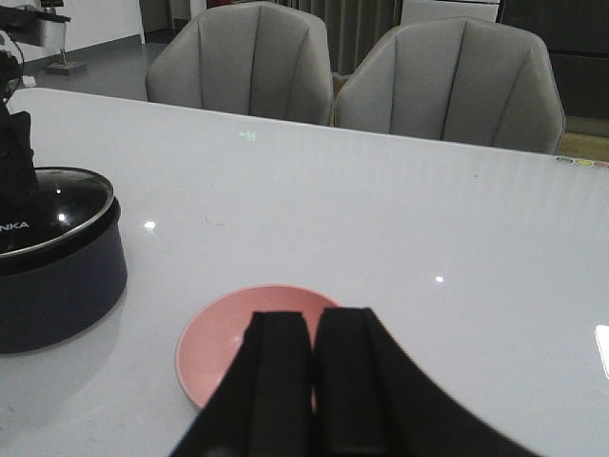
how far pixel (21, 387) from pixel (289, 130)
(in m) 0.632
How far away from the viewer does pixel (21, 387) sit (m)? 0.375
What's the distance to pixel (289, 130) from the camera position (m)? 0.893
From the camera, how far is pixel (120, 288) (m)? 0.463
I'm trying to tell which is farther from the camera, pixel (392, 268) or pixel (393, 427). pixel (392, 268)
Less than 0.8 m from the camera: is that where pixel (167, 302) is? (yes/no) Yes
